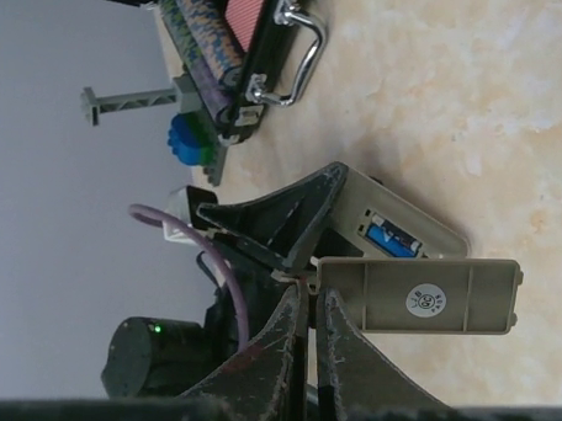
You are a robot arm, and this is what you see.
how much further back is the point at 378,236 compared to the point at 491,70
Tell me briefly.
Roughly 8.1 centimeters.

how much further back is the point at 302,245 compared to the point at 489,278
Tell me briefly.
Roughly 21.5 centimeters.

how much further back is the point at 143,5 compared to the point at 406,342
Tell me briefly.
Roughly 21.2 centimeters.

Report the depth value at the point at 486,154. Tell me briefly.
The point at 486,154 sits about 32.2 centimeters away.

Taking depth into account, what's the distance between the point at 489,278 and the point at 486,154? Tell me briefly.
Approximately 19.8 centimeters.

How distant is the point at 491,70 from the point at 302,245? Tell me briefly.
I get 16.2 centimeters.

